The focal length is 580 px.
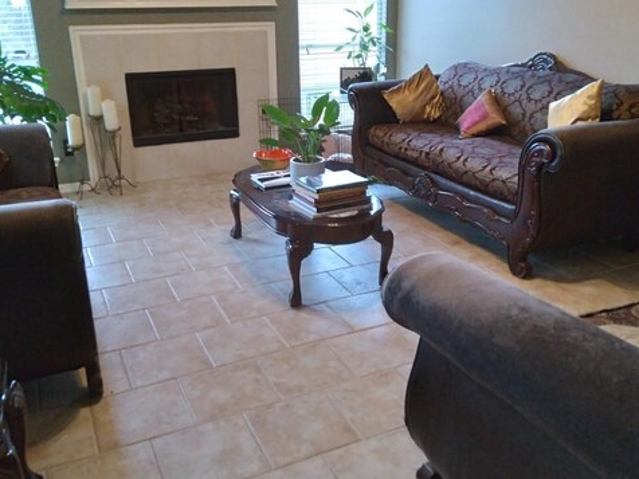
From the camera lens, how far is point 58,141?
4.37 metres

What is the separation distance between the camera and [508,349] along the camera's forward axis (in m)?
1.09

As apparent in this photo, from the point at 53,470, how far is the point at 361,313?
4.46 feet

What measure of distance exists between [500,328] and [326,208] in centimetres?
159

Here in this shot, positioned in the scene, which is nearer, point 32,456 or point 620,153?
point 32,456

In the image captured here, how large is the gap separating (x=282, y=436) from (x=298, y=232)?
958mm

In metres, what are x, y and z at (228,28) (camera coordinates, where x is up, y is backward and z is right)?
(1.69, -4.60, -0.73)

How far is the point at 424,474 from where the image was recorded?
1.66 meters

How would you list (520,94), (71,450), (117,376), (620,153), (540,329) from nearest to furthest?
(540,329) < (71,450) < (117,376) < (620,153) < (520,94)

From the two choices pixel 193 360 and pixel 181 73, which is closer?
pixel 193 360

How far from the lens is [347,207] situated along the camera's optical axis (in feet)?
8.86

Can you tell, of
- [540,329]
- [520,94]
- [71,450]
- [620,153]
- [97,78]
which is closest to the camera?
[540,329]

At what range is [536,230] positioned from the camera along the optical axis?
283 centimetres

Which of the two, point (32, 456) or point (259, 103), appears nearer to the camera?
point (32, 456)

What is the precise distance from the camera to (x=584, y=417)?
3.13 feet

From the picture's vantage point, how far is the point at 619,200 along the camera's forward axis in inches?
117

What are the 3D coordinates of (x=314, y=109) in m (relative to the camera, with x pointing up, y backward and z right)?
(0.63, -2.80, -0.02)

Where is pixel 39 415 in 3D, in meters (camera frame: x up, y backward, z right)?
(-0.59, -2.02, -0.95)

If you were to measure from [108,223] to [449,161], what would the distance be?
220 cm

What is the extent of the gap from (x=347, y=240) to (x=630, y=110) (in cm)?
166

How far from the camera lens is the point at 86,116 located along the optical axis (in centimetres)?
437

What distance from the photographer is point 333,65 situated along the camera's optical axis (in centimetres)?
514

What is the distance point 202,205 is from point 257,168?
2.82 ft
